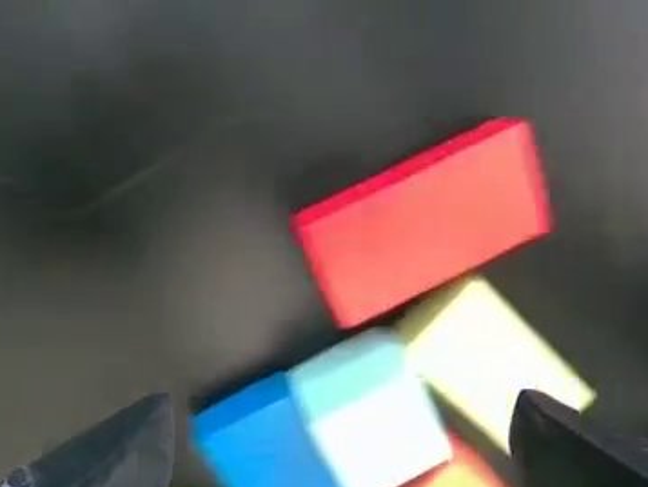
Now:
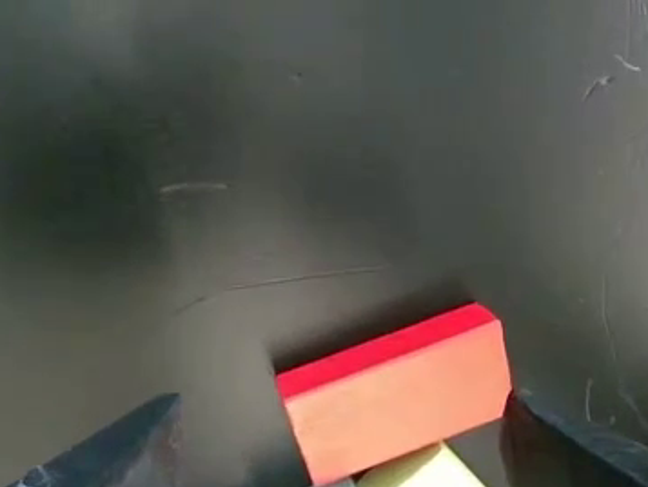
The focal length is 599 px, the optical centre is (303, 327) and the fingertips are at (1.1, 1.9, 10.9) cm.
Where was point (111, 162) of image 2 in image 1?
out of view
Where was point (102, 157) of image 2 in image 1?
out of view
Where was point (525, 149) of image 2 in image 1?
out of view
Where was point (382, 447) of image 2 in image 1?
[413, 281]
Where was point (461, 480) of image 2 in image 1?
[500, 314]
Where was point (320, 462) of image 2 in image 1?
[347, 302]
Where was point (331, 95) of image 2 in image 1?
out of view
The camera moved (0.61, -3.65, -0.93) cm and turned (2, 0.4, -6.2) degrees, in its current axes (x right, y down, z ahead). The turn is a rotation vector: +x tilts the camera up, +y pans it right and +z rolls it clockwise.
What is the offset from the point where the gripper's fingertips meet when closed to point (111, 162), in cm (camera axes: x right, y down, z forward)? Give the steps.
In image 1: out of view, so can't triangulate
Depth ≈ 13.5 cm
Right of the camera = (x - centre x) * depth / focal length = (111 - 303) * 13.5 / 599 = -4.3 cm
Down from the camera = (y - centre y) * depth / focal length = (162 - 327) * 13.5 / 599 = -3.7 cm
Offset = (right, down, depth) - fingertips = (-4.3, -3.7, 13.5) - (1.1, 1.9, 10.9) = (-5.4, -5.6, 2.6) cm
Between the fingers? no
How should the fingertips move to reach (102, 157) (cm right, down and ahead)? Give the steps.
In image 1: out of view, so can't triangulate
Depth ≈ 13.4 cm
Right of the camera = (x - centre x) * depth / focal length = (102 - 303) * 13.4 / 599 = -4.5 cm
Down from the camera = (y - centre y) * depth / focal length = (157 - 327) * 13.4 / 599 = -3.8 cm
Offset = (right, down, depth) - fingertips = (-4.5, -3.8, 13.4) - (1.1, 1.9, 10.9) = (-5.6, -5.7, 2.5) cm
Between the fingers? no
